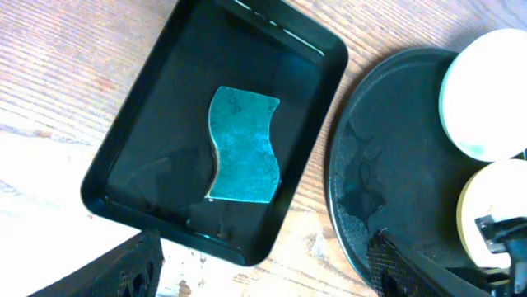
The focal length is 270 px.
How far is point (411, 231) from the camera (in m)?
0.372
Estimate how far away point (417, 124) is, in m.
0.377
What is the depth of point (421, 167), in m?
0.378
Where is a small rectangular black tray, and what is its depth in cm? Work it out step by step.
Location: (248, 45)
Edge pixels: (133, 85), (308, 156)
Apparent span = sqrt((308 - 133)^2 + (156 - 85)^2) = 189 px
True span: about 19.7 cm
Distance = focal length * true span / apparent span = 270 * 19.7 / 189 = 28.1 cm
